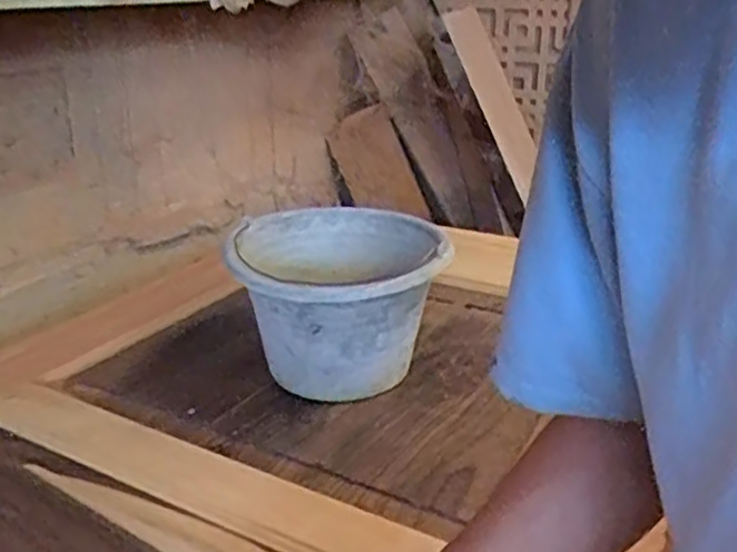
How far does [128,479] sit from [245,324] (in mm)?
347

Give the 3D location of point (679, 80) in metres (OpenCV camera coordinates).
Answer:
(0.113, -0.071, 0.273)

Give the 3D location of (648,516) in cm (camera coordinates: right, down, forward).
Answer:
(16.7, 14.3, 45.0)

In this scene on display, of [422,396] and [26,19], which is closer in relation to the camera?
[422,396]

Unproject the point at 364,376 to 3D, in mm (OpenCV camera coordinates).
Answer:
(-4, 109, 816)

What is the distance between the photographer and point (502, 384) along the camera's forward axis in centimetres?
42.5

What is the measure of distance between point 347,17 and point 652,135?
1.757 m

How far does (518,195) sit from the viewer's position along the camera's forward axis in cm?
178.7

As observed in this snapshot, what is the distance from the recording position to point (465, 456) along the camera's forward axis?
73.1cm

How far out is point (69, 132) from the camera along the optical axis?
1.340 meters

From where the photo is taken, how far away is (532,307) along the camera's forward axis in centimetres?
38.7

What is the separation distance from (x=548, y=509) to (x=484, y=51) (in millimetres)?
1563

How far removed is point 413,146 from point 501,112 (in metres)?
0.244

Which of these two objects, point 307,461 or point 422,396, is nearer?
point 307,461

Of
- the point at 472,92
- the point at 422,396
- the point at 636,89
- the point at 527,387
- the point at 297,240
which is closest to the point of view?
the point at 636,89

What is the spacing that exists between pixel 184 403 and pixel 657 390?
0.626 meters

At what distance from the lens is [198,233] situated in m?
1.626

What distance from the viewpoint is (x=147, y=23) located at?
1.304 metres

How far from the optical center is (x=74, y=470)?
73.4cm

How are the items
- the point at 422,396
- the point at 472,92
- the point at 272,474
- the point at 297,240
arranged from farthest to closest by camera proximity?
the point at 472,92 > the point at 297,240 > the point at 422,396 > the point at 272,474

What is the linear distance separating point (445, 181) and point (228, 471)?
131.3 centimetres

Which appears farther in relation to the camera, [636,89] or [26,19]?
[26,19]

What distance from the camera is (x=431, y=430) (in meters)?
0.780
